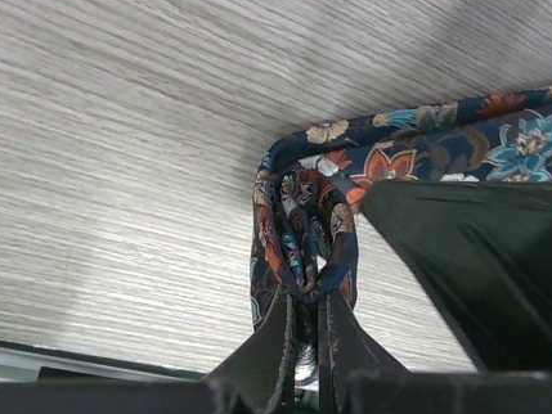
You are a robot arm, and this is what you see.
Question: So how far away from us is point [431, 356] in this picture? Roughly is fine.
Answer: about 11 inches

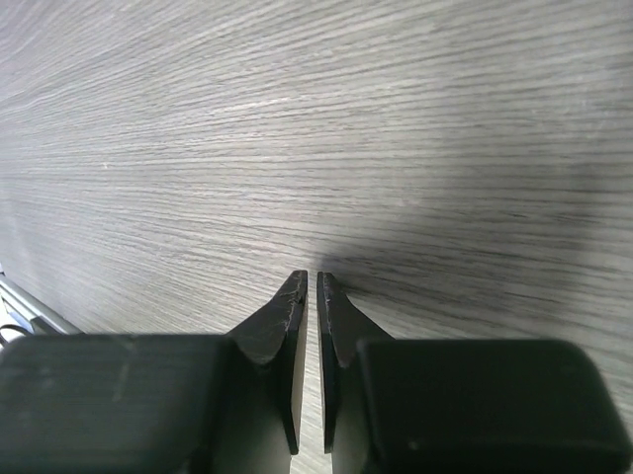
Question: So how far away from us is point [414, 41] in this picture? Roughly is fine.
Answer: about 4 inches

